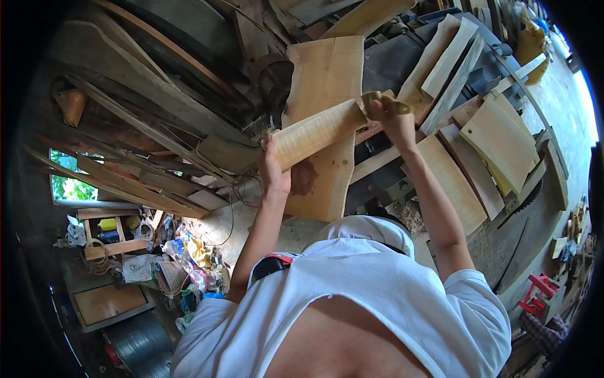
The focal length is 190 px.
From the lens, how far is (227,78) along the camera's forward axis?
1268 millimetres

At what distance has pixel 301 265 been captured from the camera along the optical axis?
0.715 feet

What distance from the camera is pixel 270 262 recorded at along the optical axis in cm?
23.1

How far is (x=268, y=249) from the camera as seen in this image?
36.1cm

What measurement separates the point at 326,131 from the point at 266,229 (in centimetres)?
25.0

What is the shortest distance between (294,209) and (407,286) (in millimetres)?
402

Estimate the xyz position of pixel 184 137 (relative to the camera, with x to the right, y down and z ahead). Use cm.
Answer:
(-105.6, -45.5, 137.4)

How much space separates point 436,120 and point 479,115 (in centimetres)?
13.4

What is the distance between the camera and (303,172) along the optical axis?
52.4 cm

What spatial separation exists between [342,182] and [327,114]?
0.171 metres

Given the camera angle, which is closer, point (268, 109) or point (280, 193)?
point (280, 193)

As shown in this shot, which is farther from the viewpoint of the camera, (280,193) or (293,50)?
(293,50)

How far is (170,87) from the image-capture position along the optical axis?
73.1cm

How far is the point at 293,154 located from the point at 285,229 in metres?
1.109

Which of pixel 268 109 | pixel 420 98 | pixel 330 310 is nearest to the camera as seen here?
pixel 330 310

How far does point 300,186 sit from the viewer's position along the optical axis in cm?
52.2

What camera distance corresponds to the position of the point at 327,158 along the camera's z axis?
19.67 inches

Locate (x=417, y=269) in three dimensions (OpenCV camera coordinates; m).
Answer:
(0.116, 0.083, 0.169)

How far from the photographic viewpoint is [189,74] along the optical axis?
38.12 inches

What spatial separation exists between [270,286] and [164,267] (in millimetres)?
2245

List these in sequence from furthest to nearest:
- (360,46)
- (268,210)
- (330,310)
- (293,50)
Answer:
(293,50), (360,46), (268,210), (330,310)

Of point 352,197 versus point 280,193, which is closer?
point 280,193

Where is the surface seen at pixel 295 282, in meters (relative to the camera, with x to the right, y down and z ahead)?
(-0.014, 0.101, 0.197)
